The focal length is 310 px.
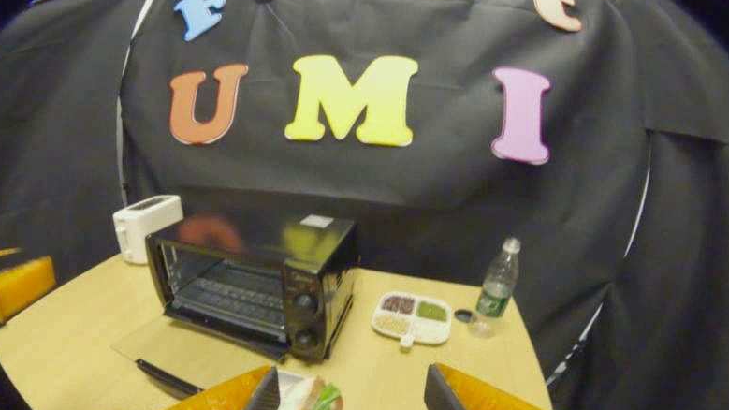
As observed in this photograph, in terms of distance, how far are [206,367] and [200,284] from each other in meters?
0.219

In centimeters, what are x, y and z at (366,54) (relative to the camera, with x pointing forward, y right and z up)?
(74.8, 1.1, 48.4)

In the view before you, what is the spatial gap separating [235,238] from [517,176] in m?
0.686

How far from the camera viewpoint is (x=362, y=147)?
0.794 metres

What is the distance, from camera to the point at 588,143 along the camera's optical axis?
65.4cm

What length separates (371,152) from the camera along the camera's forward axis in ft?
2.596

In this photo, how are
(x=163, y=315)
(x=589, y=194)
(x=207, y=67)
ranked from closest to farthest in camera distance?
(x=163, y=315) → (x=589, y=194) → (x=207, y=67)

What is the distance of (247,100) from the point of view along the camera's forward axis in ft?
2.684

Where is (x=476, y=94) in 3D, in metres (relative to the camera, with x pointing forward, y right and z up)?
(0.712, 0.294, 0.344)

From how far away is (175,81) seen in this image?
83.6 centimetres

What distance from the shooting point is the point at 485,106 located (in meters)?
0.712

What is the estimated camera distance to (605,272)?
2.225 ft

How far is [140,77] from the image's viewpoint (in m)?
0.848

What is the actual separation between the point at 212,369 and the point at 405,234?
60.1 centimetres

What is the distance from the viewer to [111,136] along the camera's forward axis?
71.3 centimetres

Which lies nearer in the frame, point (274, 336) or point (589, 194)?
point (274, 336)

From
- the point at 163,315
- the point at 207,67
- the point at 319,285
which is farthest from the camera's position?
the point at 207,67

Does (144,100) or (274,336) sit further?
(144,100)

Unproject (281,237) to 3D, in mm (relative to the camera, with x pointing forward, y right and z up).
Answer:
(478, -136, -58)

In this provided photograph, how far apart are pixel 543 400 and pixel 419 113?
76.1 centimetres

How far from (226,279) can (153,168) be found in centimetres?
68.5

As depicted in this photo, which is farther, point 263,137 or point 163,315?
point 263,137

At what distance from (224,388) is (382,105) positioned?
0.785m
